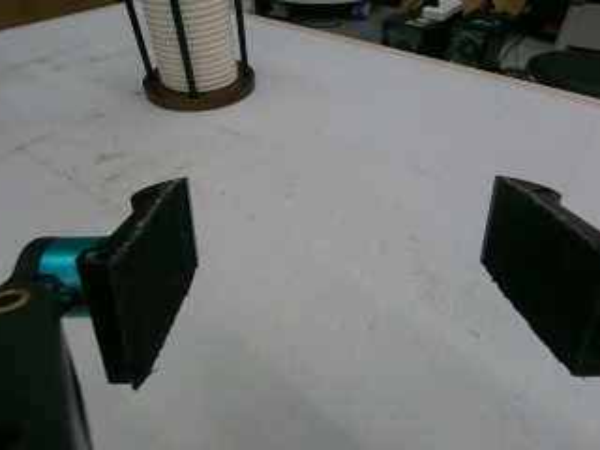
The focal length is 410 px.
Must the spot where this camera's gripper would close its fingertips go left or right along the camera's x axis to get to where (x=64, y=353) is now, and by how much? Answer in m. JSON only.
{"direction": "left", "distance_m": 0.043}

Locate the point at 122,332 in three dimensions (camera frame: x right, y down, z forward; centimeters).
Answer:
(-3.2, 2.0, 7.4)

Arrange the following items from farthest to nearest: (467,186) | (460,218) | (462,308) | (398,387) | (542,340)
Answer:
(467,186) > (460,218) > (462,308) > (398,387) > (542,340)

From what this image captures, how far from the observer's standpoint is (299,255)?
23.2cm

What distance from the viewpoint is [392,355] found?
7.30 inches

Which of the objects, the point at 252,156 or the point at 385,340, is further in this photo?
the point at 252,156

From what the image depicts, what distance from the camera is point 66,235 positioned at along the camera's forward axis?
0.25 meters

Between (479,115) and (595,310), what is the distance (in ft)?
1.05

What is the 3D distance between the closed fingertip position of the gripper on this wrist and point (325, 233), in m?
0.13

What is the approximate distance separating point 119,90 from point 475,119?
0.34 metres

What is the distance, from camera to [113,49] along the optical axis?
0.49 meters

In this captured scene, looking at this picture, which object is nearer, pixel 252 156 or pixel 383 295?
pixel 383 295

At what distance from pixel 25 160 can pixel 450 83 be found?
386mm

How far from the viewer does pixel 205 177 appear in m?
0.29

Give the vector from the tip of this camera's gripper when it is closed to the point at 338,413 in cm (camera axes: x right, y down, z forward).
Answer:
(0.5, 7.1, 5.4)

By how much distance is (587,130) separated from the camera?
0.34 metres

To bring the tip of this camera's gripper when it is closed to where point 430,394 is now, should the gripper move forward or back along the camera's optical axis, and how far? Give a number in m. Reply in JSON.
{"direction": "forward", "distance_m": 0.059}

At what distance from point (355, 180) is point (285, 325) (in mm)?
127

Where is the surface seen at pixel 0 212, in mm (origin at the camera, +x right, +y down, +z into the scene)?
(-193, -8, 265)

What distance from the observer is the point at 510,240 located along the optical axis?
10.1cm

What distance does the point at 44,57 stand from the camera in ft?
1.56

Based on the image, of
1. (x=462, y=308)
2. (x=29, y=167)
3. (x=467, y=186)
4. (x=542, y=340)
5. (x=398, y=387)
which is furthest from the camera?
(x=29, y=167)

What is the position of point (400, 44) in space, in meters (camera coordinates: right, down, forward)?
(0.391, -0.706, 1.576)

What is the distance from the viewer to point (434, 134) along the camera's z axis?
0.33m

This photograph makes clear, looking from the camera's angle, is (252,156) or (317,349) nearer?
(317,349)

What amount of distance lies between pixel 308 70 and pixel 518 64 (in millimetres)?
1859

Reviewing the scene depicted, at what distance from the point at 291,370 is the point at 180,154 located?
19.7cm
